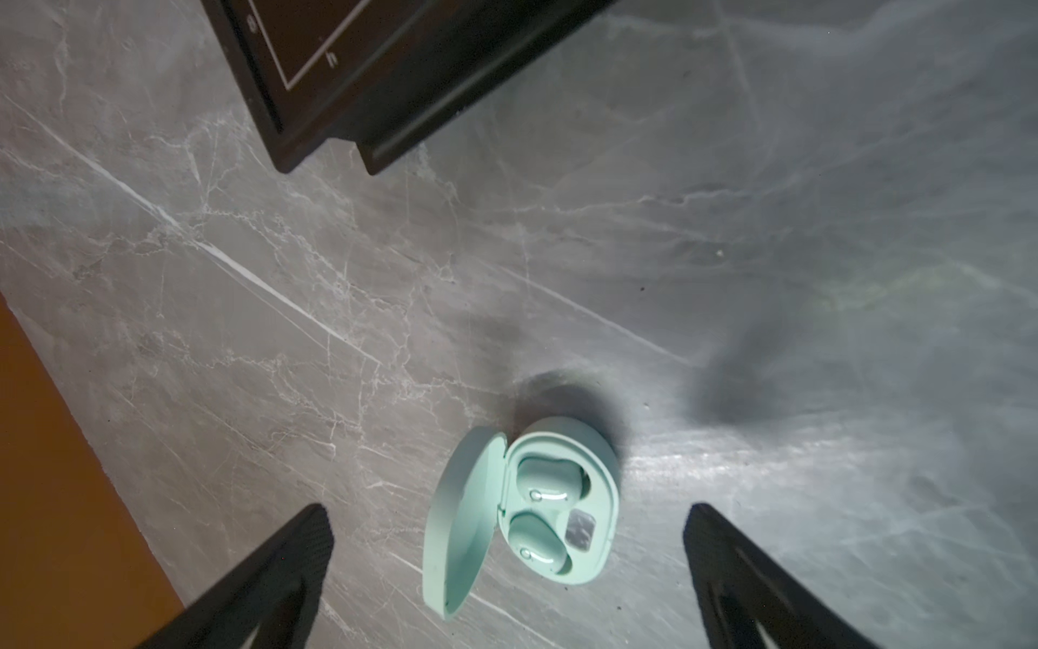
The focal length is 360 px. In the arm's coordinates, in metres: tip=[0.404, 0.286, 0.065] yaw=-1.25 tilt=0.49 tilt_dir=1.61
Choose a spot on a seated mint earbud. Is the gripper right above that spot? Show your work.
Seated mint earbud: pixel (549, 481)
Going straight down, the gripper lands at: (538, 461)
Gap right in the image ≈ 0.004 m
Gap up in the image ≈ -0.004 m
Image right, in the arm's axes = (cos(yaw), sin(yaw)) = (cos(-1.25), sin(-1.25)) = (0.315, -0.949)
Image up, in the arm's axes = (-sin(yaw), cos(yaw)) = (0.949, 0.315)
Move = gap right * image right + gap up * image up = 0.004 * (0.315, -0.949) + (-0.004) * (0.949, 0.315) = (-0.003, -0.005) m
Target = tip + move = (0.404, 0.286) + (-0.003, -0.005) = (0.401, 0.281) m
Distance to move = sqrt((-0.003)^2 + (-0.005)^2) = 0.006 m
Lined up (within 0.02 m)? 0.006 < 0.02, so yes
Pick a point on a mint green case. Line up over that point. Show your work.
Mint green case: pixel (477, 501)
Going straight down, the gripper lands at: (538, 461)
Gap right in the image ≈ -0.015 m
Gap up in the image ≈ -0.009 m
Image right, in the arm's axes = (cos(yaw), sin(yaw)) = (cos(-1.25), sin(-1.25)) = (0.315, -0.949)
Image up, in the arm's axes = (-sin(yaw), cos(yaw)) = (0.949, 0.315)
Move = gap right * image right + gap up * image up = -0.015 * (0.315, -0.949) + (-0.009) * (0.949, 0.315) = (-0.013, 0.011) m
Target = tip + move = (0.404, 0.286) + (-0.013, 0.011) = (0.391, 0.297) m
Distance to move = sqrt((-0.013)^2 + 0.011^2) = 0.017 m
Lined up before the move (within 0.02 m)? 0.017 < 0.02, so yes
